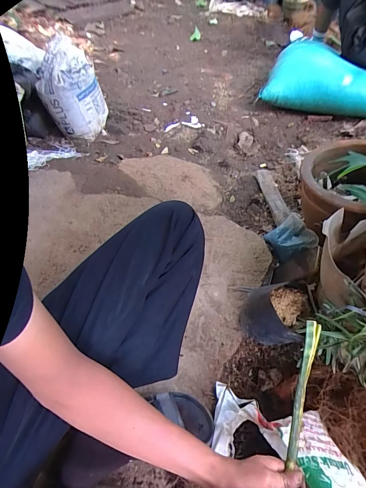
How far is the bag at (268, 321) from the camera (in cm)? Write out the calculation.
Edges: (251, 289), (300, 342)
Actual span ~ 16.7 cm
Span in pixels = sqrt((300 - 251)**2 + (342 - 289)**2) = 72 px
Focal length ~ 300 px
Distance from the camera = focal length * actual span / span in pixels = 300 * 16.7 / 72 = 69.6 cm
